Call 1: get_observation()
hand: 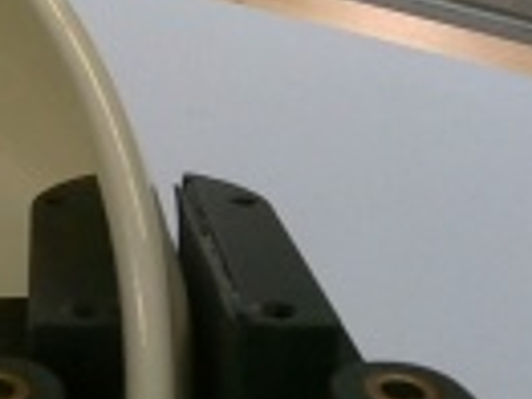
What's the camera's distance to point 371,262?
32.6 cm

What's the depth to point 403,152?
37.5 cm

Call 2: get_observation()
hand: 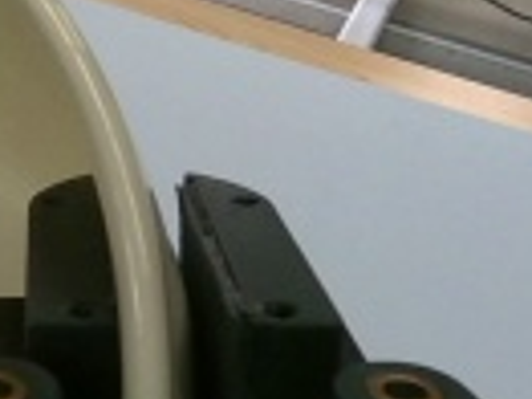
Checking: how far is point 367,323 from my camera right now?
33.4 cm

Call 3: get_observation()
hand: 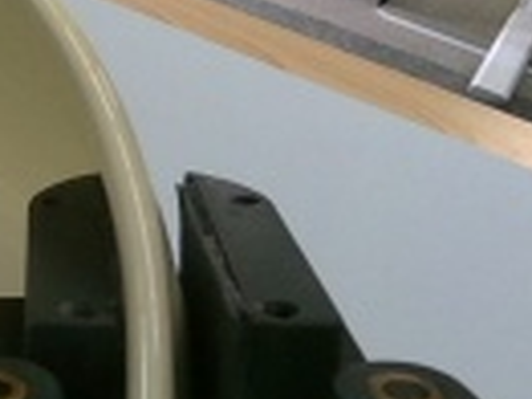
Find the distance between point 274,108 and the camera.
40.6 cm

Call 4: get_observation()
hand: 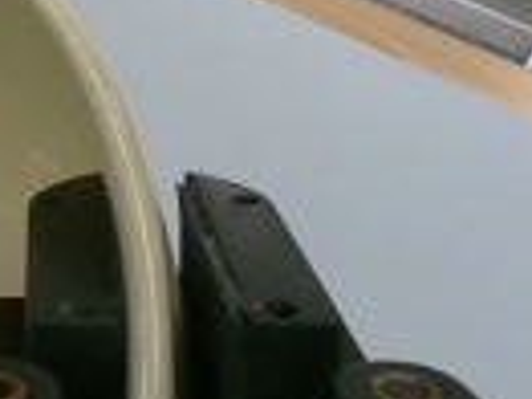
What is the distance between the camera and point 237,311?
7.7 cm

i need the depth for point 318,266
29.9 cm

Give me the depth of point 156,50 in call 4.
36.1 cm

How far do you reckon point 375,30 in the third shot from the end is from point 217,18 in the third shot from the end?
136.6 cm

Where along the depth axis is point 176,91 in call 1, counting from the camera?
37.3 cm

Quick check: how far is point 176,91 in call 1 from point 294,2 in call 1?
13.6 cm

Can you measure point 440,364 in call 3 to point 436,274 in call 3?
4.3 cm

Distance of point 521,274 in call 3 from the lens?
36.2 cm

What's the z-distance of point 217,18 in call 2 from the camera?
50.2 cm

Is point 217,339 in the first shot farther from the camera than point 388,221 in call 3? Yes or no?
no

